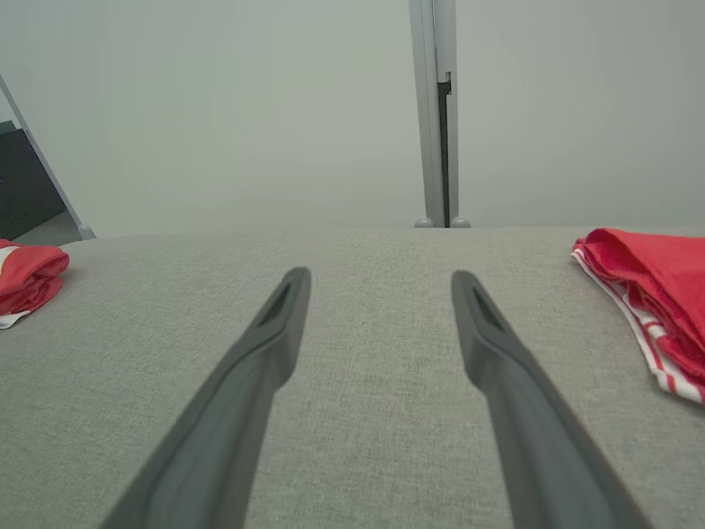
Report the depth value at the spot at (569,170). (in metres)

0.57

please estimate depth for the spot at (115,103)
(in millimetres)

791

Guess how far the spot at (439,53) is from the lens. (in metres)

0.55

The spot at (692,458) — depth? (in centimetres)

15

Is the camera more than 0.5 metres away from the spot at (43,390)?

Nope

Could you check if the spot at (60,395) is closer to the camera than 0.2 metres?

Nope

